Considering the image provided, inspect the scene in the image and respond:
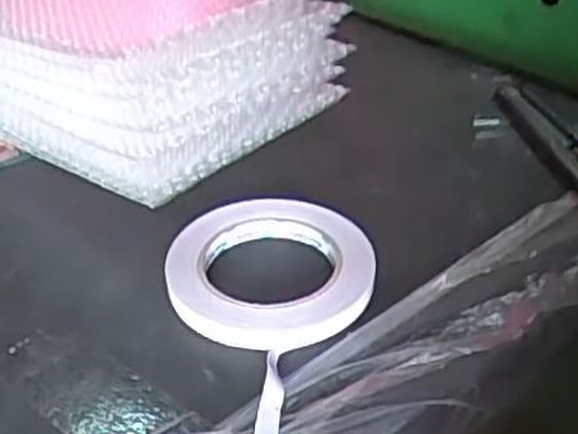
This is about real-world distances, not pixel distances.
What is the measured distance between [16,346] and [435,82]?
0.40 m

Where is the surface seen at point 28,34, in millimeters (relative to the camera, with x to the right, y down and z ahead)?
(-164, -114, 502)

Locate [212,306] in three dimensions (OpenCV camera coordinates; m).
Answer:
(-0.040, 0.047, 0.424)

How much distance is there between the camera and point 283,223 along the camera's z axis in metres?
0.49

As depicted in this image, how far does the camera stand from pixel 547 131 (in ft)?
1.95

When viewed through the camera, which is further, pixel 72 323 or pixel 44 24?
pixel 44 24

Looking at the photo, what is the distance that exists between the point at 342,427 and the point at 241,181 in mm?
211

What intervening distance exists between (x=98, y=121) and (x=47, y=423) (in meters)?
0.19

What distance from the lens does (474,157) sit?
575 millimetres

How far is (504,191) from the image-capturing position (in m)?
0.53

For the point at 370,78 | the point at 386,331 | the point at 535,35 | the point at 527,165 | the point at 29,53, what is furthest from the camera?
the point at 535,35

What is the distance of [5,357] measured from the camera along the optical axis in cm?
41.0

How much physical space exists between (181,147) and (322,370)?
18.2 centimetres

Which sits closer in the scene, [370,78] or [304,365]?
[304,365]

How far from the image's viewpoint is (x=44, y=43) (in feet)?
1.60

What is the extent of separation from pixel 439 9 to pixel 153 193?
57.7cm

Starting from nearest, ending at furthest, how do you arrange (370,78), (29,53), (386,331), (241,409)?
(241,409) < (386,331) < (29,53) < (370,78)

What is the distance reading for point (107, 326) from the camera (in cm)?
43.3

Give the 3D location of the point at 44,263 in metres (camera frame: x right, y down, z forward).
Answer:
(-0.144, 0.027, 0.465)

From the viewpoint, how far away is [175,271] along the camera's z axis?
17.46 inches

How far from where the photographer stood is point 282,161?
554 mm

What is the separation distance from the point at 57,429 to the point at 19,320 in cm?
8.1

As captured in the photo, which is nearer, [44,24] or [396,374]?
[396,374]
